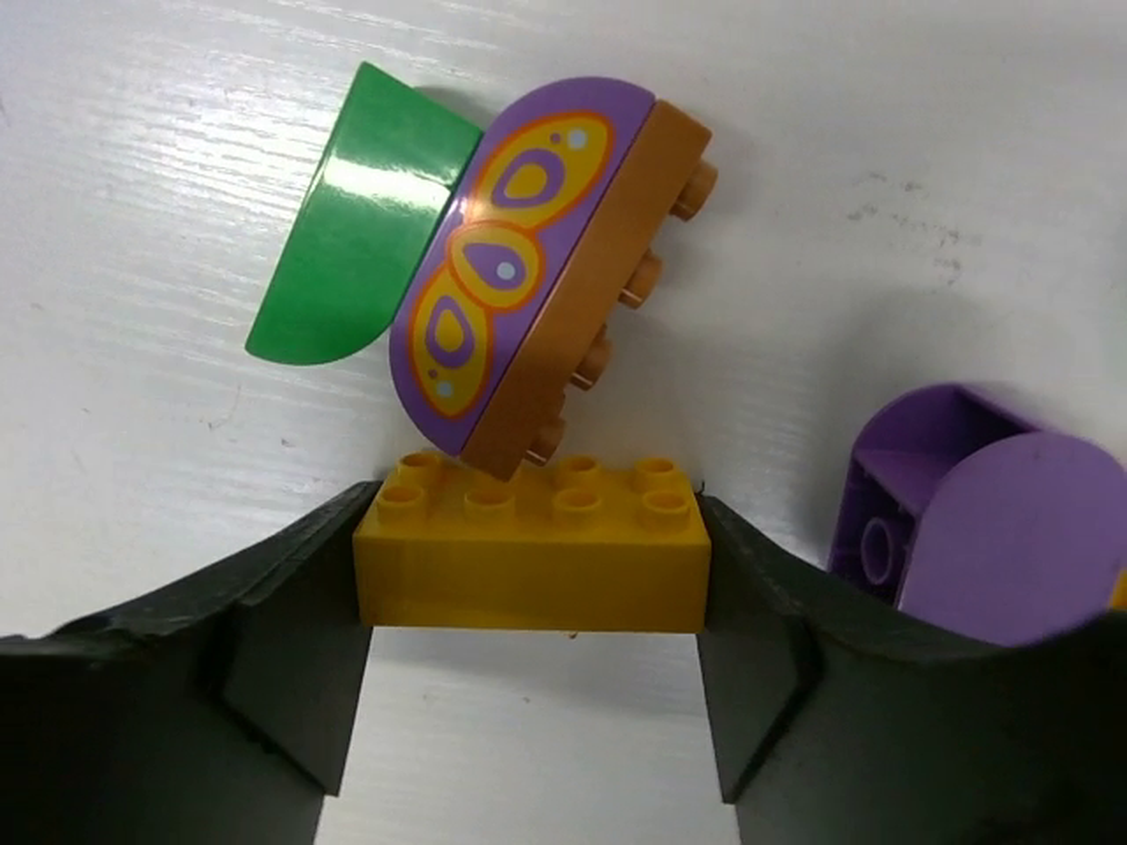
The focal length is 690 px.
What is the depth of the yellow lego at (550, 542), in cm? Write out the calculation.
Actual size ≈ 6.2 cm
Endpoints: (354, 538), (708, 546)
Apparent size = √((708 − 354)² + (546 − 538)²) = 354 px
Depth = focal length × actual size ÷ apparent size = 690 × 6.2 ÷ 354 = 12.1 cm
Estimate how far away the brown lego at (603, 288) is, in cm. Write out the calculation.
Actual size ≈ 6.3 cm
Endpoints: (499, 477), (696, 122)
Apparent size = √((696 − 499)² + (477 − 122)²) = 406 px
Depth = focal length × actual size ÷ apparent size = 690 × 6.3 ÷ 406 = 10.7 cm
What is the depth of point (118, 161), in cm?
12.9
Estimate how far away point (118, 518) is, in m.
0.155
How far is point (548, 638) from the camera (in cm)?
16.4
